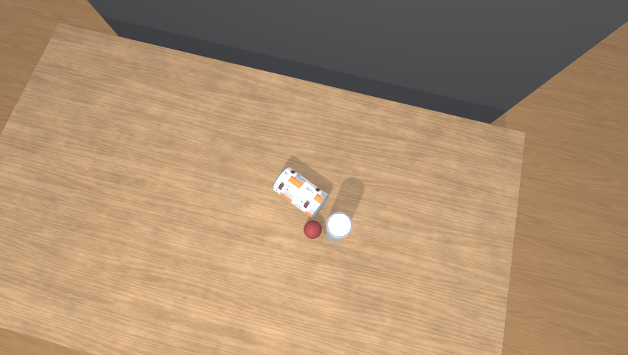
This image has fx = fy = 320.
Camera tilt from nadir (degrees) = 14
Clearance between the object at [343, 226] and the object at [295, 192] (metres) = 0.030
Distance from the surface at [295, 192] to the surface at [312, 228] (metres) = 0.091
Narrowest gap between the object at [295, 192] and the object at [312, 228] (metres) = 0.006
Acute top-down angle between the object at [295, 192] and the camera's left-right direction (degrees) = 36
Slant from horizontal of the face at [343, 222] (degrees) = 0
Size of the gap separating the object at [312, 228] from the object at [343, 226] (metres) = 0.006
